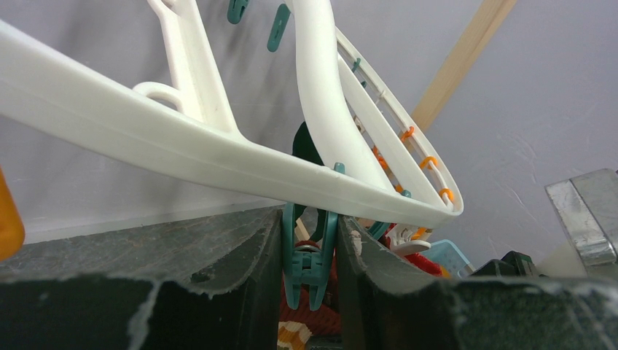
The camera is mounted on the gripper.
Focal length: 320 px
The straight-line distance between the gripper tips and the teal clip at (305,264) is 25 mm.
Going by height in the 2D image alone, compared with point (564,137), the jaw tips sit lower.
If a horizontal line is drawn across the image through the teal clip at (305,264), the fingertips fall above it.
